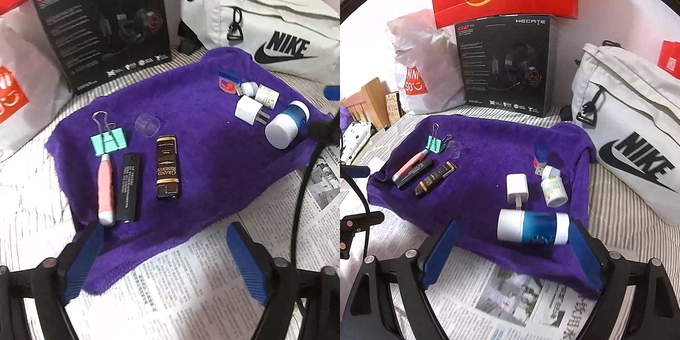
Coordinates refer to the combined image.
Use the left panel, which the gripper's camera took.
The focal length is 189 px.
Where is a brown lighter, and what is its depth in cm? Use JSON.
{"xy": [167, 167], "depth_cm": 20.1}
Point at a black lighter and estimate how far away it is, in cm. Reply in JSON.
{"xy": [130, 188], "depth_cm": 19.5}
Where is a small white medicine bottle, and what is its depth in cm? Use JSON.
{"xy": [268, 96], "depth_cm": 22.1}
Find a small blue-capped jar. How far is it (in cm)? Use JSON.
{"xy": [227, 82], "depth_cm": 24.9}
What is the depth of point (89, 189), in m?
0.21
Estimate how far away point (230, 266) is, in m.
0.16
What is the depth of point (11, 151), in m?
0.27
